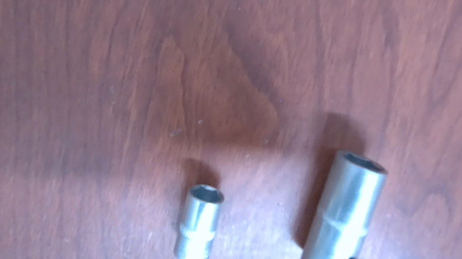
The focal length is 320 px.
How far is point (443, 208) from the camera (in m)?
0.142
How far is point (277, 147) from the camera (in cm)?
12.8
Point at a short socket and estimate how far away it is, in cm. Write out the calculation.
Pixel: (199, 218)
Edges: (179, 221), (216, 229)
Size in pixels = sqrt((216 - 179)**2 + (229 - 221)**2) = 38 px
Physical size ~ 1.4 cm
Depth = focal length * physical size / size in pixels = 320 * 1.4 / 38 = 11.8 cm
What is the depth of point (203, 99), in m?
0.121
